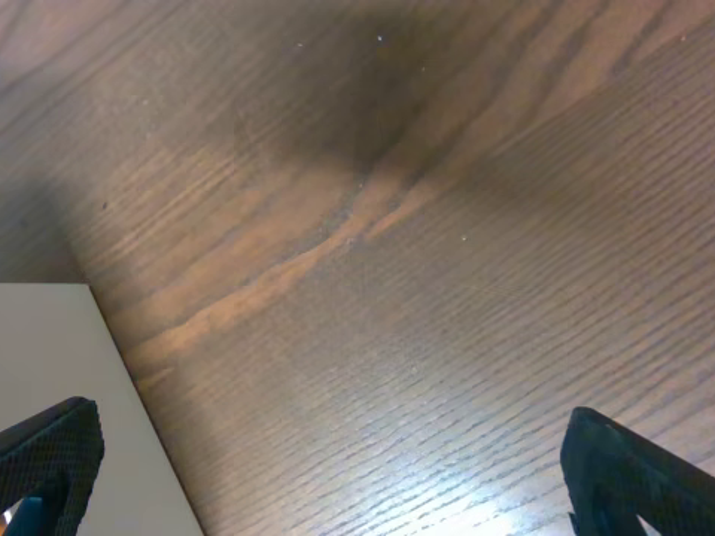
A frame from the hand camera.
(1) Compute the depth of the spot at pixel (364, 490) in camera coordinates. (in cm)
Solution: 25.3 cm
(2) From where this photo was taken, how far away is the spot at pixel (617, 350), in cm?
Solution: 23.2 cm
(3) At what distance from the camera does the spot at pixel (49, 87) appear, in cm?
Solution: 31.0 cm
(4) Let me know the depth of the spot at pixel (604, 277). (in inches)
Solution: 9.2 in
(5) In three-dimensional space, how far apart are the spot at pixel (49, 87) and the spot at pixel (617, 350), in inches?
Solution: 14.7 in
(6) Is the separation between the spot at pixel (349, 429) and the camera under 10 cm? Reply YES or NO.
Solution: NO
